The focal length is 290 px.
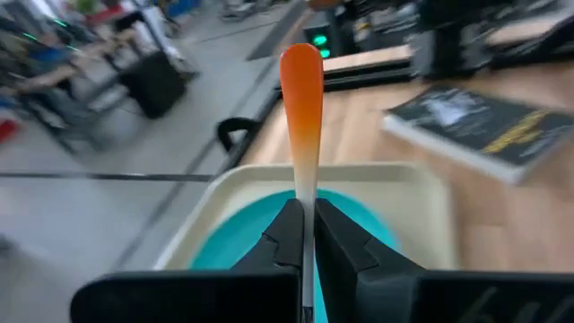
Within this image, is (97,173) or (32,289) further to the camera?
(97,173)

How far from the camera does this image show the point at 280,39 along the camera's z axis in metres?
3.745

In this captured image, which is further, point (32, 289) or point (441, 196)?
point (32, 289)

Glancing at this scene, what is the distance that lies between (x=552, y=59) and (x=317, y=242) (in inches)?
24.45

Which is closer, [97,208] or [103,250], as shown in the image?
[103,250]

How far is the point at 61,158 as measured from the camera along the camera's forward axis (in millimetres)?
3154

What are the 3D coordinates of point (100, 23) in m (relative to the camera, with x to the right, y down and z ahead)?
(-2.090, -1.556, 3.189)

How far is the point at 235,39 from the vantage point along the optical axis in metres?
4.434

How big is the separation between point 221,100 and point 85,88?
59.55 inches

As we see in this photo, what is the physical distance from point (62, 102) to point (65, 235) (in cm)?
142.5

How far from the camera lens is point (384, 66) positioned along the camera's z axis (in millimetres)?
631

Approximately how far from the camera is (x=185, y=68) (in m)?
3.842

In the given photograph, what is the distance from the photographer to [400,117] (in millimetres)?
470

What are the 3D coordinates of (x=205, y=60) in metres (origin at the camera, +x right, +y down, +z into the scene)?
(-1.195, -1.485, 4.160)

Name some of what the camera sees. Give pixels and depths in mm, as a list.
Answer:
- spoon (301, 107): 108 mm

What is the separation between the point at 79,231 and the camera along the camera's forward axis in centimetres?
206.9

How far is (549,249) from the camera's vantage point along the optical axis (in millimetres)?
281

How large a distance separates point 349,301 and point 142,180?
2554mm
